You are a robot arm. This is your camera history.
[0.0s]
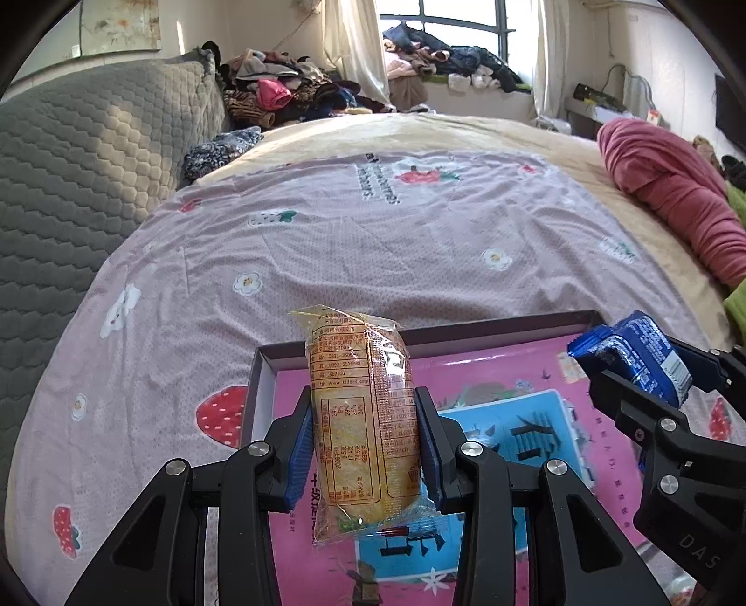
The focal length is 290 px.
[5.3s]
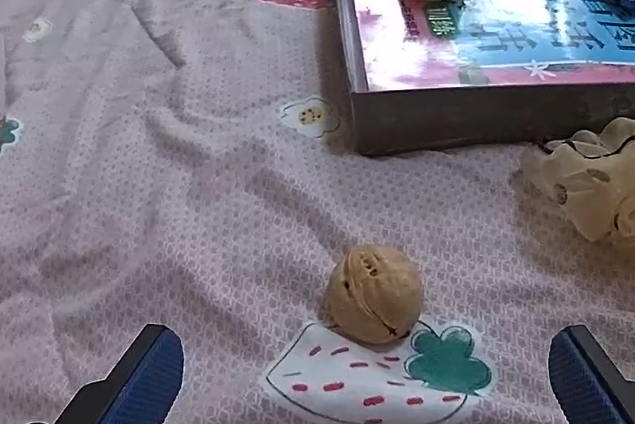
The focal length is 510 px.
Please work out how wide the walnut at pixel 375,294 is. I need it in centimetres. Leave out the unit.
3.4
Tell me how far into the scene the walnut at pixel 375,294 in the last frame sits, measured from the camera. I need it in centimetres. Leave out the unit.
16.5
